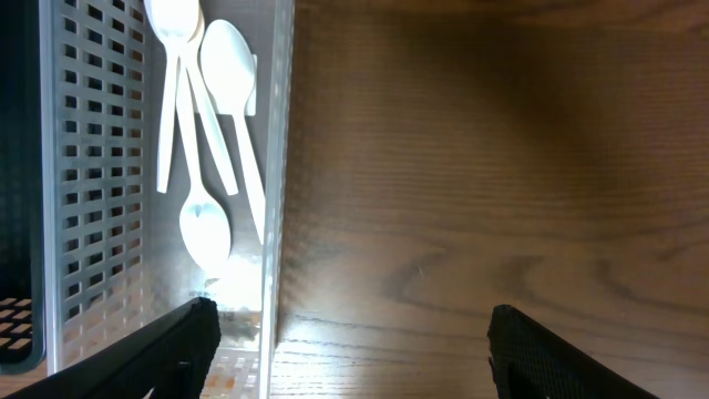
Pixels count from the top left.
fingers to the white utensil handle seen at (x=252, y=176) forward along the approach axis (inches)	7.2
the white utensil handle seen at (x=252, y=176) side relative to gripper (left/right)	left
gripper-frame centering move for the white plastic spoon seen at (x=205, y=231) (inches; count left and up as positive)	[4.4, -2.6]
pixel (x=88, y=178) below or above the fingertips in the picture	above
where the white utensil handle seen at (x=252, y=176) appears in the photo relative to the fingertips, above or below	above
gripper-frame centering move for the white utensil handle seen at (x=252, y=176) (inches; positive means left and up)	[3.0, -1.1]
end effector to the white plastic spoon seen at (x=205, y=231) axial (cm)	16.7
